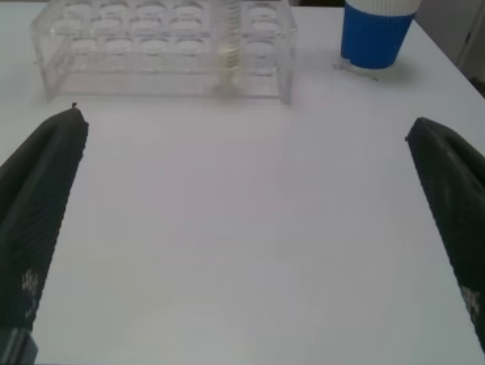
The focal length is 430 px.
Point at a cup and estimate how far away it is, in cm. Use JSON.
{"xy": [382, 4], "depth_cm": 40.3}
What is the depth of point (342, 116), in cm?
40.1
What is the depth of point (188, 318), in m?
0.245
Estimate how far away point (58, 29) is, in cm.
38.9
